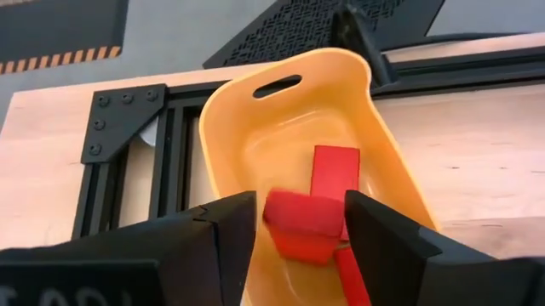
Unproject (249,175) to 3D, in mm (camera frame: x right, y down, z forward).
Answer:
(-18, 14, 200)

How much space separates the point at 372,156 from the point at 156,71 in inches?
53.33

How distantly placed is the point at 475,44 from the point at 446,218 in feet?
0.449

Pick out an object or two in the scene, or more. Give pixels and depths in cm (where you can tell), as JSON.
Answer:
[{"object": "blurred red block", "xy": [302, 223]}, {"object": "orange bin", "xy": [256, 127], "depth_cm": 20.4}]

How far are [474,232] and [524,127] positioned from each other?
3.43 inches

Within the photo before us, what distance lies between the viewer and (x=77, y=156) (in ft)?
0.741

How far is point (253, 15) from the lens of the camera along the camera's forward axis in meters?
1.359

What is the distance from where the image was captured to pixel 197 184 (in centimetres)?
20.8

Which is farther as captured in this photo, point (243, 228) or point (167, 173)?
point (167, 173)

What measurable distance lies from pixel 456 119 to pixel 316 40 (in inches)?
16.73

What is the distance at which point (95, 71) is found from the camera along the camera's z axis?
1.365 metres

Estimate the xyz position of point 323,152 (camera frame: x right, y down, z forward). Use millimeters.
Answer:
(32, -2, 187)

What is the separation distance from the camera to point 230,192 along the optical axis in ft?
0.530

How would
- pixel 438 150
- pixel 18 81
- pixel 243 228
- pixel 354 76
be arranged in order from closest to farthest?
pixel 243 228, pixel 354 76, pixel 438 150, pixel 18 81

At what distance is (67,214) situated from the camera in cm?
20.9

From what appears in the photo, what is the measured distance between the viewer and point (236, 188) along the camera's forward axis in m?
0.175

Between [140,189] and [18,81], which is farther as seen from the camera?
[18,81]

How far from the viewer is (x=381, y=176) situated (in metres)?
0.184
